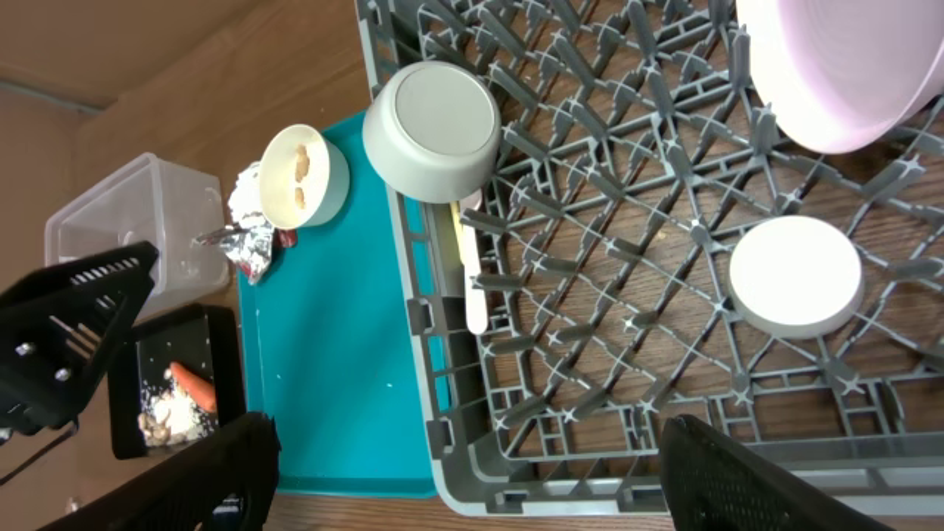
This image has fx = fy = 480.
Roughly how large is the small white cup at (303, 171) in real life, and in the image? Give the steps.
Real span ≈ 11.8 cm
Edge pixels: (300, 124), (307, 224)
Span in the image = √((307 - 300)² + (224 - 124)²) = 100 px
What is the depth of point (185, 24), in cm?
70.6
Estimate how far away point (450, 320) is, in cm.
41.3
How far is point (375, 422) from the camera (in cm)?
51.4
